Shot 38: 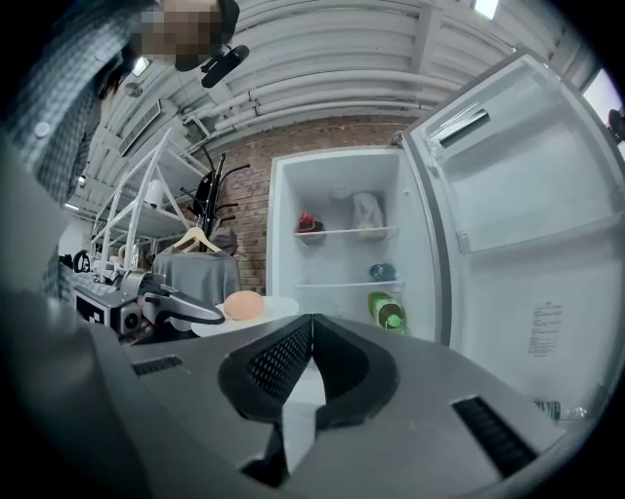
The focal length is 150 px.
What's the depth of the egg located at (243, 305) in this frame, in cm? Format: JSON {"result_cm": 17.7}
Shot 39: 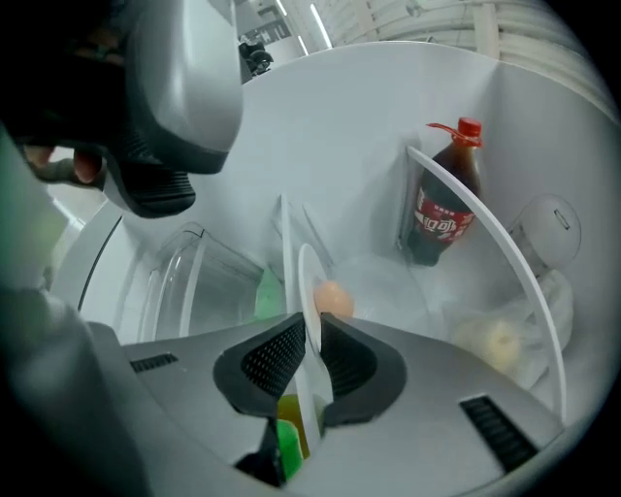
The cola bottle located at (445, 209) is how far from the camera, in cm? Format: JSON {"result_cm": 15.7}
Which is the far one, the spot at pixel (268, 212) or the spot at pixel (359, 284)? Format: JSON {"result": "spot at pixel (359, 284)"}
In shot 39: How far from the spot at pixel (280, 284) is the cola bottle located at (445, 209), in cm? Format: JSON {"result_cm": 38.1}
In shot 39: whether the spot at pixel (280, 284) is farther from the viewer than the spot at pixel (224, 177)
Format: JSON {"result": true}
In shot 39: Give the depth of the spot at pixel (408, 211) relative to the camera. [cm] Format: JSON {"result_cm": 26.2}
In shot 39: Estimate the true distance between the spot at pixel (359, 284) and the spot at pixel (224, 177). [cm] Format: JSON {"result_cm": 36.8}
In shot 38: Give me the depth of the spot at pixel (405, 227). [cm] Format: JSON {"result_cm": 45.7}
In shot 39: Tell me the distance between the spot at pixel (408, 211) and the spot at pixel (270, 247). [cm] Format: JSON {"result_cm": 29.5}
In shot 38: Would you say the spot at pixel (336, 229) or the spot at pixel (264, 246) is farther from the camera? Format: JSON {"result": "spot at pixel (264, 246)"}
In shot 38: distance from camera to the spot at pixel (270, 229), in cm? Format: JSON {"result_cm": 43.3}
